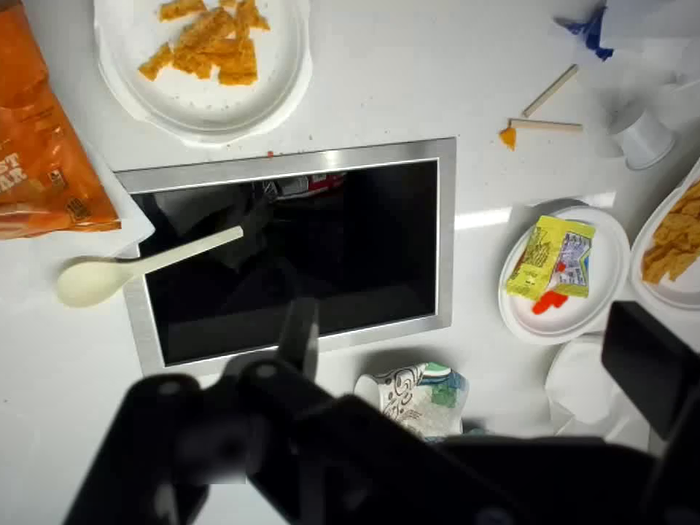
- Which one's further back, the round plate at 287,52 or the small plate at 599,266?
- The farther one is the small plate.
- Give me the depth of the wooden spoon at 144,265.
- Somewhere near 42.6 centimeters.
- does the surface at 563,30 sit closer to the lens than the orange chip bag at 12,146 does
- No.
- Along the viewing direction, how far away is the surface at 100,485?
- Close to 8.3 centimeters.
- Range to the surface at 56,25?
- The surface at 56,25 sits about 35.6 centimeters away.
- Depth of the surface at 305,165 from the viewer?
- 43.5 centimeters from the camera.
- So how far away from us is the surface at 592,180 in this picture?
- The surface at 592,180 sits about 51.8 centimeters away.
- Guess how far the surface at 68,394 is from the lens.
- The depth is 45.4 centimeters.
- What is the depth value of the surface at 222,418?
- The surface at 222,418 sits about 11.1 centimeters away.
